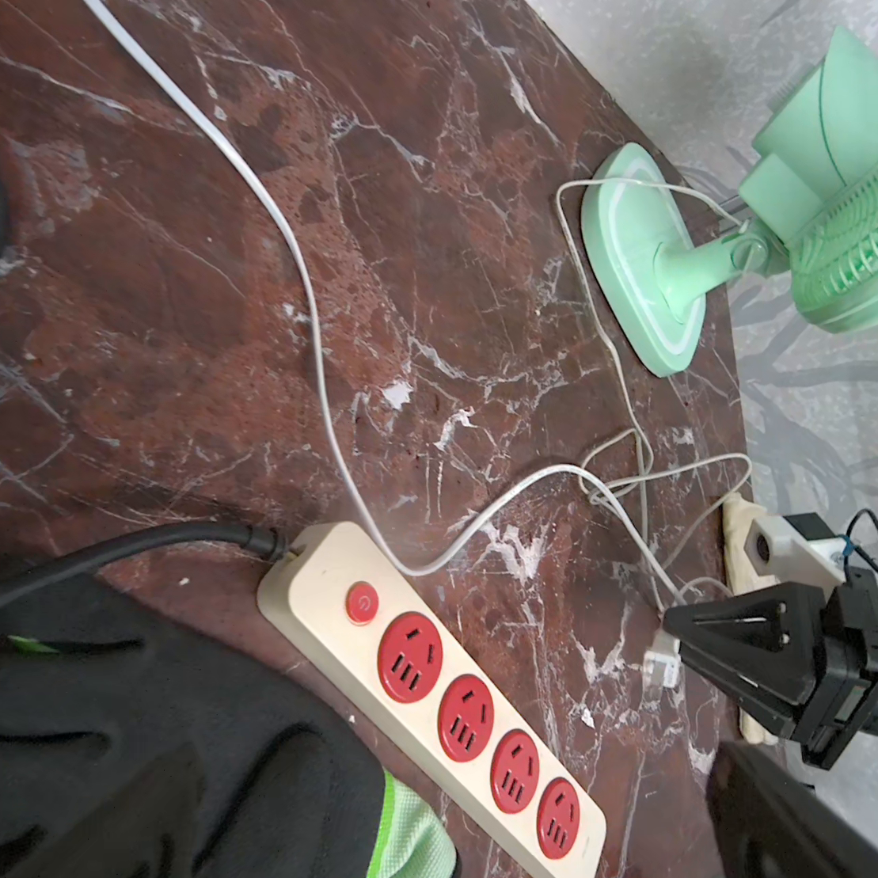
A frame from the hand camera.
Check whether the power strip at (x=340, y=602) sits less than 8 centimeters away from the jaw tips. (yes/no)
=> no
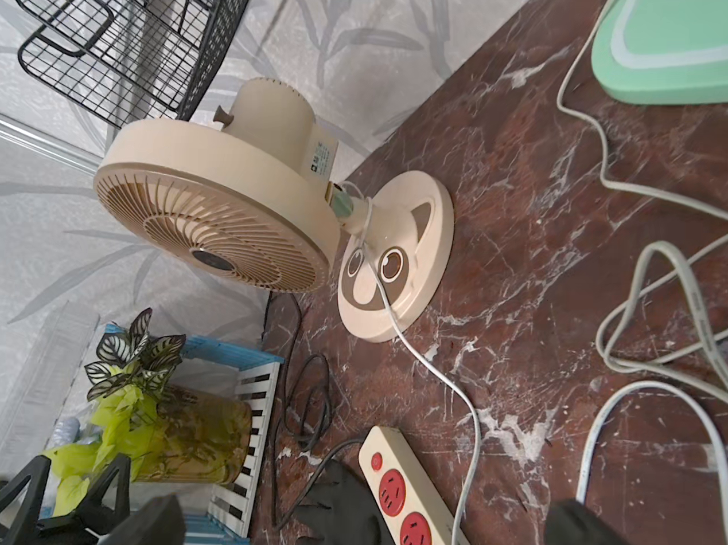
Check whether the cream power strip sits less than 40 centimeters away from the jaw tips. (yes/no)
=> yes
